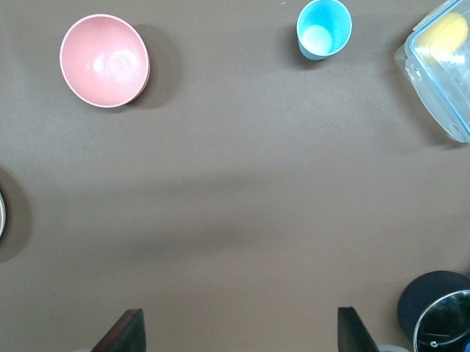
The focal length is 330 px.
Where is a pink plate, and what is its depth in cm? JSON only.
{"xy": [104, 58], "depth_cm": 53.3}
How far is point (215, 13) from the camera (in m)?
0.53
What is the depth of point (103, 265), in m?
0.61
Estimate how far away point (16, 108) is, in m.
0.56
